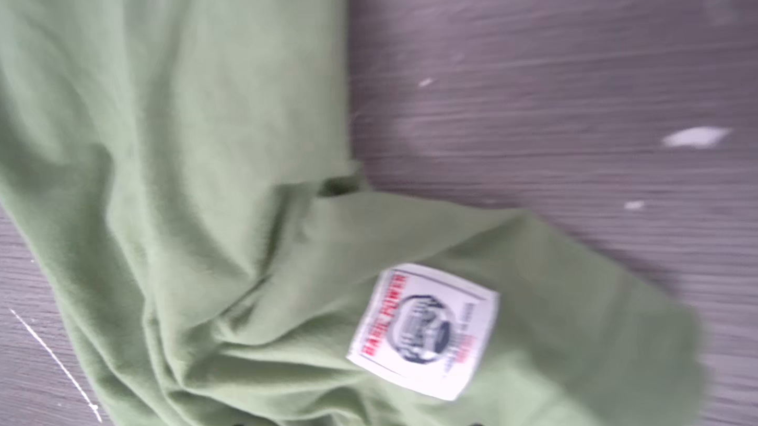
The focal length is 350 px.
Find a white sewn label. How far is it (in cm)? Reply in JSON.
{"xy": [424, 328], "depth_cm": 12.0}
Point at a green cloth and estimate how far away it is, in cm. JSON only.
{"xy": [135, 62], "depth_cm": 10.9}
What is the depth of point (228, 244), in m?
0.120
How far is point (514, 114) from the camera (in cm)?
10.8
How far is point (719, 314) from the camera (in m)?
0.109
